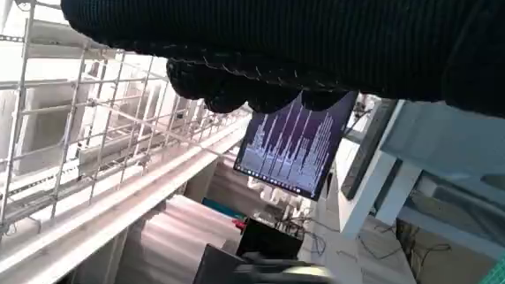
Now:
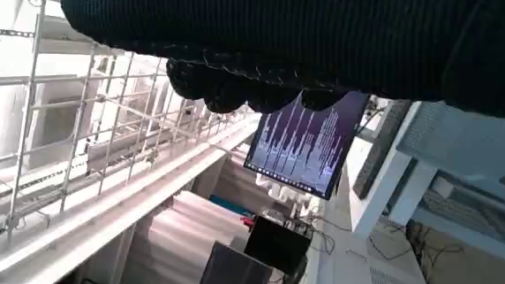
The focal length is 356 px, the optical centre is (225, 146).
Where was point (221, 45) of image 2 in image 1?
on the gripper
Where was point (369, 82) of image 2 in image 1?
on the gripper
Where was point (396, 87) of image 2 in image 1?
on the gripper
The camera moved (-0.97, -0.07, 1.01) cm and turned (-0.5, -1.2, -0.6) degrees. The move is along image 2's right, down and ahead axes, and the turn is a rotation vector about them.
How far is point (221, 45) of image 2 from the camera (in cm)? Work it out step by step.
Match in image 1: it moves with the camera, so can't triangulate
Depth ≈ 6.7 cm
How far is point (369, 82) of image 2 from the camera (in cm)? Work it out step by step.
Match in image 1: it moves with the camera, so can't triangulate
Depth ≈ 5.9 cm
